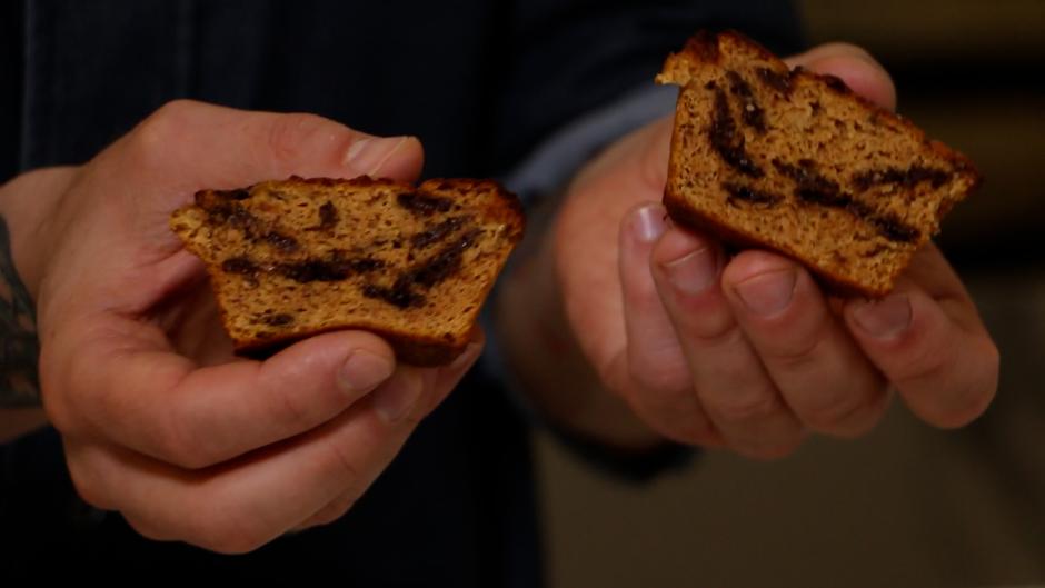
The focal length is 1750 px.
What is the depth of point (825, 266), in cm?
42.8
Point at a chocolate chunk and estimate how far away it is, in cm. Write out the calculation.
Position in the image: (901, 177)
Endpoints: (853, 179), (949, 175)
Apparent span = √((949 − 853)² + (179 − 175)²) = 96 px
Actual span ≈ 2.4 cm
Distance from the camera = focal length × actual span ÷ apparent span = 1750 × 2.4 ÷ 96 = 43.8 cm
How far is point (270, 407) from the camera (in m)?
0.397
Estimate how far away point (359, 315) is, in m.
0.422
